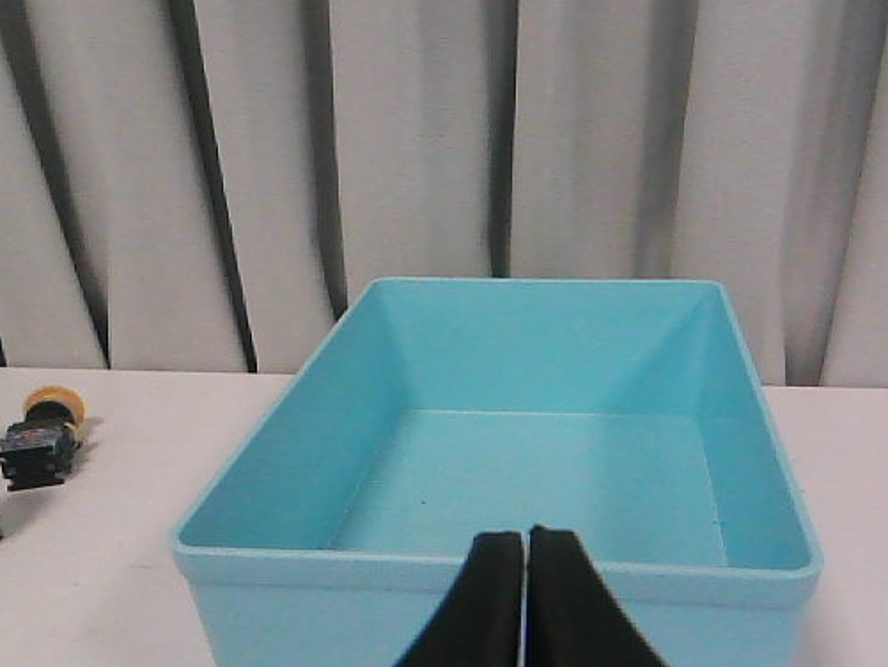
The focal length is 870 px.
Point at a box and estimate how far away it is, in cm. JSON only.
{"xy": [461, 408], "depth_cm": 64.1}
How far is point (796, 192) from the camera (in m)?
0.619
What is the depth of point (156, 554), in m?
0.500
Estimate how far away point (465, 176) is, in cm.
63.0
